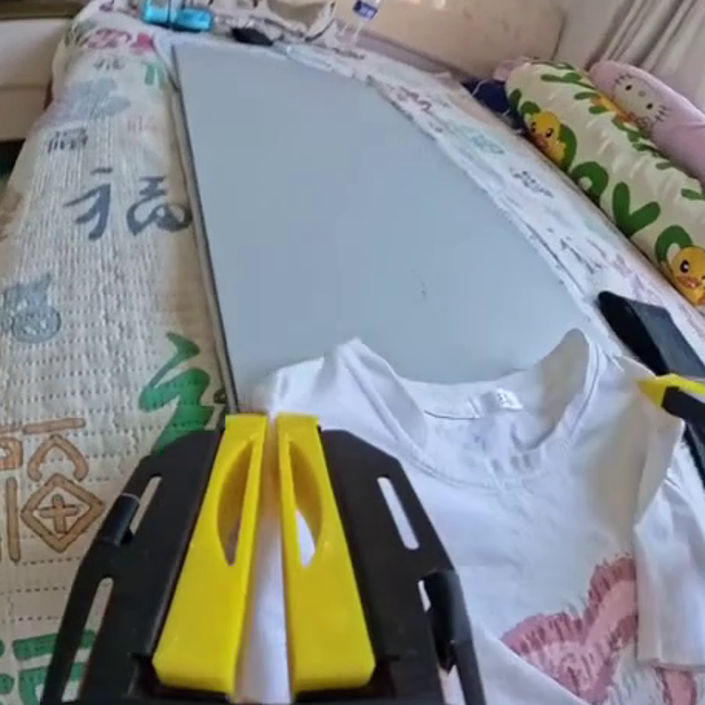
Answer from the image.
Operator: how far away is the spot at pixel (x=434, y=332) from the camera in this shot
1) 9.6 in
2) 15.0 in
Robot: 2
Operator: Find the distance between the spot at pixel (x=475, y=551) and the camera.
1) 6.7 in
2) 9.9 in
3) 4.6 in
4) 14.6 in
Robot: 2
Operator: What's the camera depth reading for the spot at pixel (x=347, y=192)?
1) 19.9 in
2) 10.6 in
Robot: 1
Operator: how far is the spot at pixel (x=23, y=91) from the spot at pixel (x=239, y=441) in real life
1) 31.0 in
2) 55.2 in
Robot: 2
